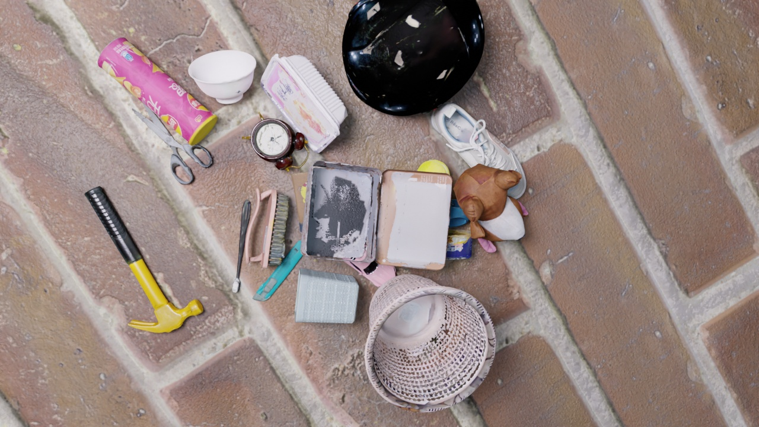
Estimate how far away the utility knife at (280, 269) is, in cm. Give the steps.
Edges: (301, 241), (253, 299)
Actual size parallel to the image plane ≈ 14.5 cm
Apparent size = √((301 - 253)² + (299 - 241)²) = 75 px
Focal length ≈ 540 px
Depth = focal length × actual size / apparent size = 540 × 14.5 / 75 = 104.4 cm
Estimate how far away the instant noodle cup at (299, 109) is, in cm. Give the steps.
Edges: (272, 57), (336, 138)
Actual size parallel to the image plane ≈ 18.6 cm
Apparent size = √((336 - 272)² + (138 - 57)²) = 103 px
Depth = focal length × actual size / apparent size = 540 × 18.6 / 103 = 97.5 cm
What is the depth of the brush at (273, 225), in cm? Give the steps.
Edges: (270, 189), (263, 267)
Actual size parallel to the image plane ≈ 14.7 cm
Apparent size = √((270 - 263)² + (267 - 189)²) = 78 px
Depth = focal length × actual size / apparent size = 540 × 14.7 / 78 = 101.8 cm
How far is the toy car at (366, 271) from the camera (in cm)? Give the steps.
Edges: (344, 260), (394, 277)
Actual size parallel to the image plane ≈ 10.2 cm
Apparent size = √((394 - 344)² + (277 - 260)²) = 53 px
Depth = focal length × actual size / apparent size = 540 × 10.2 / 53 = 103.9 cm
